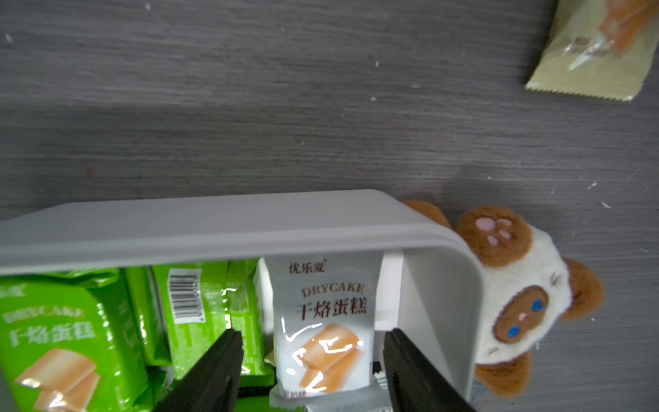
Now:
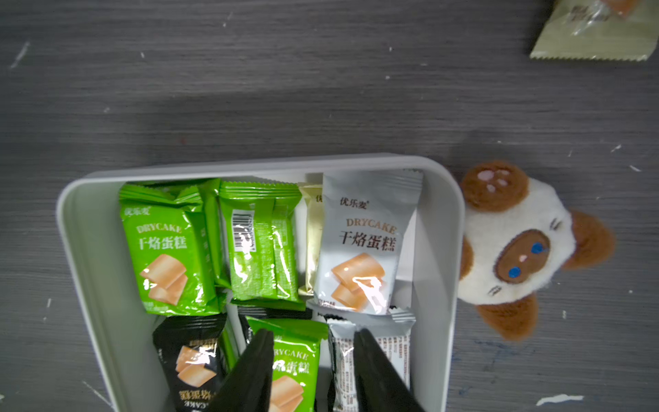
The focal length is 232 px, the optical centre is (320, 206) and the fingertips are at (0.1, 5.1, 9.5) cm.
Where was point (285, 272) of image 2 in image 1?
[247, 344]
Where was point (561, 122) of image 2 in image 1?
[548, 158]
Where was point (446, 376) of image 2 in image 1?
out of view
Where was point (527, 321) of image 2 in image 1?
[522, 380]
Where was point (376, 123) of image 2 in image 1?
[358, 153]
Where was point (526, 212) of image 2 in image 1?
[528, 267]
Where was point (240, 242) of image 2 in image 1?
[182, 312]
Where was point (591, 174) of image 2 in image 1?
[569, 211]
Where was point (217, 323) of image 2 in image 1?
out of view
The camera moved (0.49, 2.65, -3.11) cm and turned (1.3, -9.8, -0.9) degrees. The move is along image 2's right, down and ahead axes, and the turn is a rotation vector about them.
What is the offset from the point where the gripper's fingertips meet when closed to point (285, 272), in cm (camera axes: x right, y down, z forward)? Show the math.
Match in image 1: (247, 344)
Lens distortion: small
With the camera's turn undone = (247, 344) rotated by (-1.3, 9.8, 0.9) degrees = (286, 345)
Disparity in y = 345 - 272 = 73 px
Pixels from centre = 345 - 206 = 139 px
Depth = (focal length * move down - pixels from centre * move ahead) / disparity = (232 * 2.65 - 139 * (-3.11)) / 73 = (614.8 - (-432.29)) / 73 = 1047.09 / 73 = 14.3 cm
Right of the camera ≈ -2.2 cm
Down from the camera ≈ 3.8 cm
From the fingertips = (right, down, depth) - fingertips = (-2.2, 3.8, 14.3) - (0.1, 5.1, 9.5) = (-2.3, -1.3, 4.8) cm
Between the fingers? no
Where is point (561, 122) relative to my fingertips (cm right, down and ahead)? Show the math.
Match in image 1: (548, 158)
Lens distortion: small
With the camera's turn undone = (548, 158) rotated by (-1.3, 9.8, 0.9) degrees = (642, 158)
Disparity in x = 642 - 561 = 81 px
Pixels from centre = 642 - 320 = 322 px
Depth = (focal length * move right - pixels from centre * move ahead) / disparity = (232 * 0.49 - 322 * (-3.11)) / 81 = (113.68 - (-1001.42)) / 81 = 1115.1 / 81 = 13.8 cm
Right of the camera ≈ 14.4 cm
Down from the camera ≈ -4.7 cm
From the fingertips = (right, down, depth) - fingertips = (14.4, -4.7, 13.8) - (0.1, 5.1, 9.5) = (14.3, -9.8, 4.3) cm
Between the fingers? no
